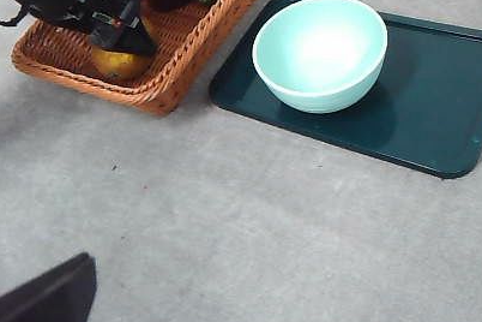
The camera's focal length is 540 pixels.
> On which side, left or right, of the fingers is the basket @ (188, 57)?
(A) left (B) right
(A) left
> how far forward along the tool axis is the basket relative to the finger tips
(A) 388 millimetres (B) 834 millimetres (C) 569 millimetres (D) 265 millimetres
(A) 388 millimetres
